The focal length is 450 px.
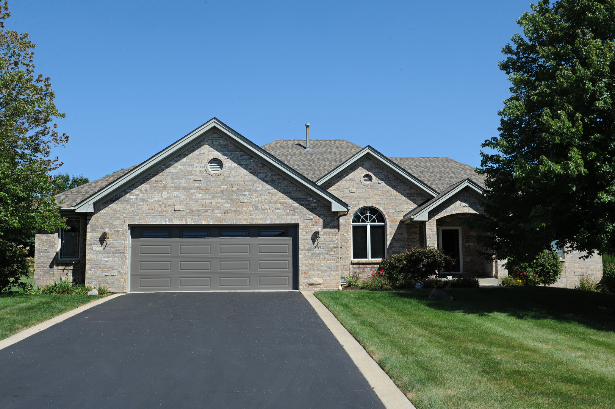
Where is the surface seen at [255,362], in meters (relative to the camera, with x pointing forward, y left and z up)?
(7.54, 0.86, -2.64)

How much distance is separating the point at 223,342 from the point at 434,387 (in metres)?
4.39

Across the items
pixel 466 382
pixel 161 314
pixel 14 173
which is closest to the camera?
pixel 466 382

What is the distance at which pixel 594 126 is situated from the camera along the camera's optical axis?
1168 cm

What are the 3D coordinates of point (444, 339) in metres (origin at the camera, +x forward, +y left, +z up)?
(9.12, -2.76, -2.73)

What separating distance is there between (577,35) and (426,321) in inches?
359

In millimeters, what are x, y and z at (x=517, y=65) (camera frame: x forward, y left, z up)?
(13789, -6411, 4234)

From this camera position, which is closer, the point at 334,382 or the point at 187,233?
the point at 334,382

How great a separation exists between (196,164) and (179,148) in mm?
832

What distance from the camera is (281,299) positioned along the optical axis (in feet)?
47.1

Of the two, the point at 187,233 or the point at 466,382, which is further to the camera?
the point at 187,233

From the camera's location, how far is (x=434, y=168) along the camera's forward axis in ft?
78.4

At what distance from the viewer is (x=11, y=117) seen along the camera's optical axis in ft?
71.4

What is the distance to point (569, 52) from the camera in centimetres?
1227

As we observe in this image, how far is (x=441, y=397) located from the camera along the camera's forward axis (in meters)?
5.88

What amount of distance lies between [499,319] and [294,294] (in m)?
6.72

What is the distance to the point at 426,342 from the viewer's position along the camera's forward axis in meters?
8.88

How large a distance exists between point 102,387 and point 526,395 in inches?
229

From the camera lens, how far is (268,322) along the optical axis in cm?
1083

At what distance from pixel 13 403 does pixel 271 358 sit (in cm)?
375

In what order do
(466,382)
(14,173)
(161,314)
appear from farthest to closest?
(14,173)
(161,314)
(466,382)

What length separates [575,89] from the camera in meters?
11.4

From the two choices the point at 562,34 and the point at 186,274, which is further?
the point at 186,274
